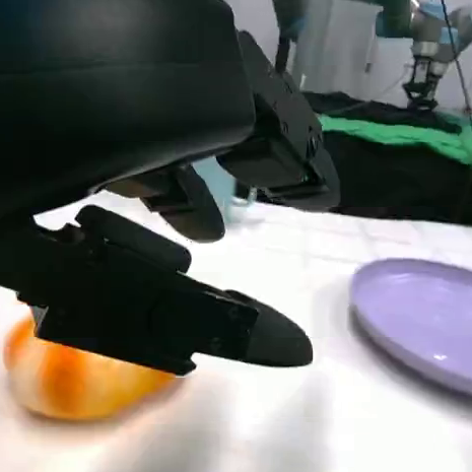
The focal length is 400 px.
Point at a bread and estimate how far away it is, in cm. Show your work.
Pixel: (75, 380)
Opposite edges: (4, 352), (133, 406)
Apparent size = sqrt((133 - 4)**2 + (406 - 352)**2) = 140 px
True size ~ 7.9 cm
Distance = focal length * true size / apparent size = 400 * 7.9 / 140 = 22.6 cm
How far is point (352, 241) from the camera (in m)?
0.532
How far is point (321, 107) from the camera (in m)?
1.108
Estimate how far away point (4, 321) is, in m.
0.284
